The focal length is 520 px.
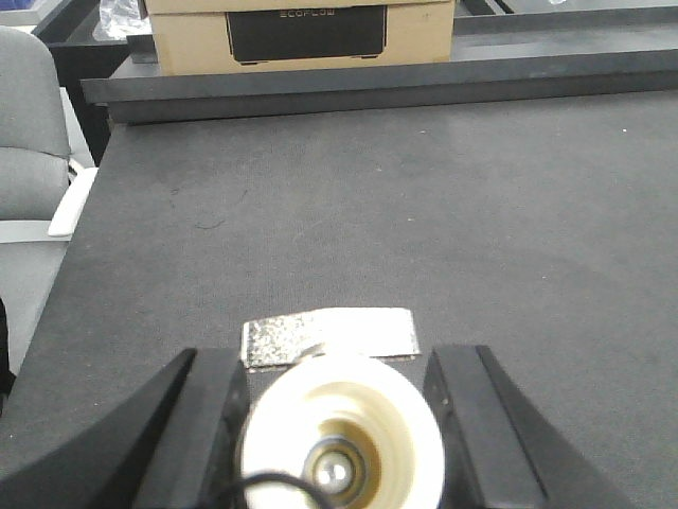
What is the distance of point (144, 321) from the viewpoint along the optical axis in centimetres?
56.6

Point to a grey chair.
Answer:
(27, 128)

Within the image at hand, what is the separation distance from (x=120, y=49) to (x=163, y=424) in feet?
4.26

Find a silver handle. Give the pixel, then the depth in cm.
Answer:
[327, 333], 13.9 cm

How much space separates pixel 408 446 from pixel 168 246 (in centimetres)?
60.1

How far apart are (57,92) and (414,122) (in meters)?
0.69

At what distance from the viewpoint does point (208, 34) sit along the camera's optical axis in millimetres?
807

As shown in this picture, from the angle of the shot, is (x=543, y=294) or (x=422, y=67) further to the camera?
(x=422, y=67)

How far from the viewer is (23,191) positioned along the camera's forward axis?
111.6 cm

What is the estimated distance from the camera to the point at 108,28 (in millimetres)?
1278

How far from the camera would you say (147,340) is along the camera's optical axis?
1.790ft

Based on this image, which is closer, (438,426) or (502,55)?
(438,426)

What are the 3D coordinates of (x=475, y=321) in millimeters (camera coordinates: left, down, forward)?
(-157, 95, 560)

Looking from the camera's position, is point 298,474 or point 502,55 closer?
point 298,474

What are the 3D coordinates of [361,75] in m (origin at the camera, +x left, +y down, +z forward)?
(-0.056, -0.255, 0.852)

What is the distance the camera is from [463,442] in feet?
0.27

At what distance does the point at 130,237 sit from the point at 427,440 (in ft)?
2.09

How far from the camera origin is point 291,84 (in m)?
0.84

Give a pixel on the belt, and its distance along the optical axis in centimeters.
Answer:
(371,333), 14.3 centimeters

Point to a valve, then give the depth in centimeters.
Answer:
(339, 425), 10.3 centimeters

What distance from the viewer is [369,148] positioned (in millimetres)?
816
